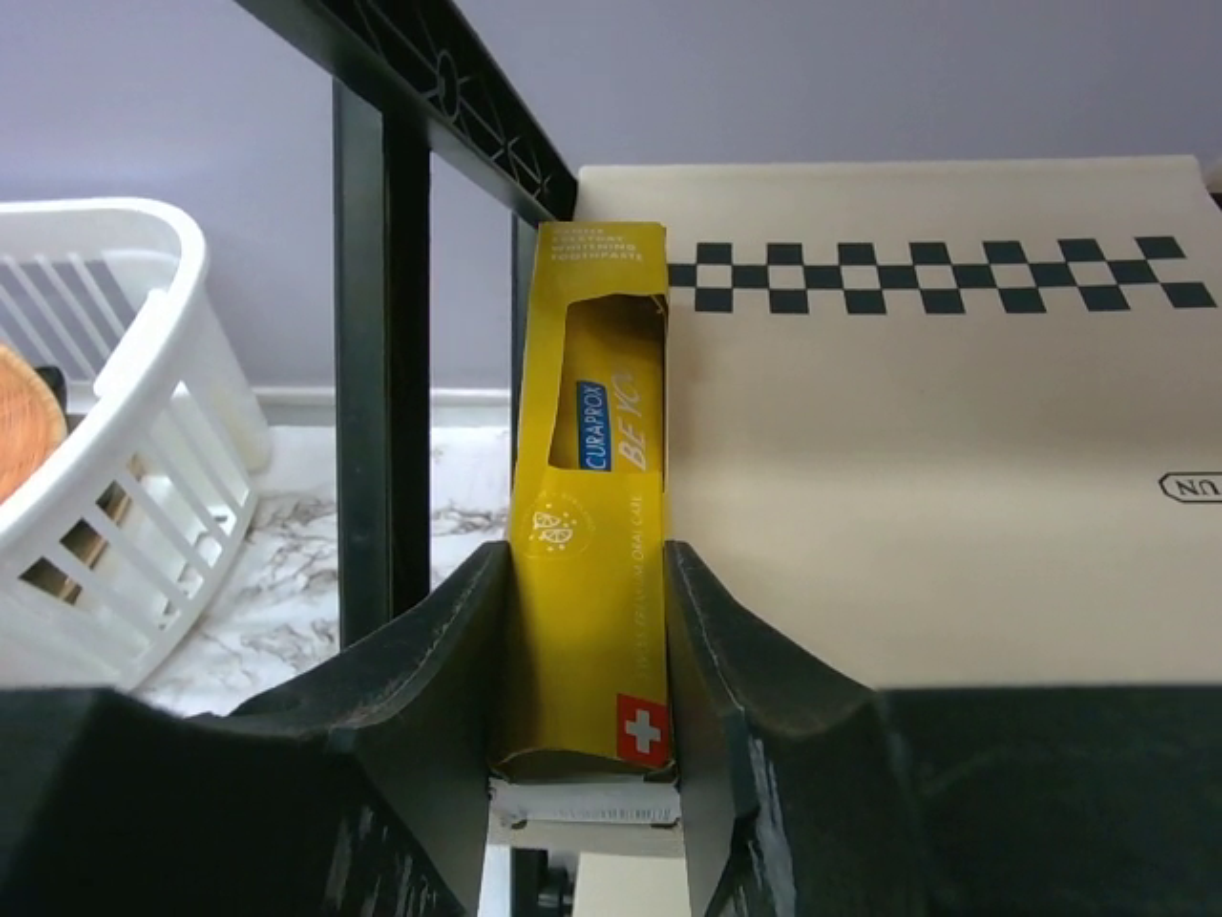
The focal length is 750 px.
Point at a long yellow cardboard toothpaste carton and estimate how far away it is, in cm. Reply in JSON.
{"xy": [587, 715], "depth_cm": 11.6}
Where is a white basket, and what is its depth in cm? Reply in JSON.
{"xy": [104, 300], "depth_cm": 48.6}
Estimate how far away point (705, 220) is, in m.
0.272
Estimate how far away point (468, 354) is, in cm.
52.9
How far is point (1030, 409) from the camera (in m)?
0.208
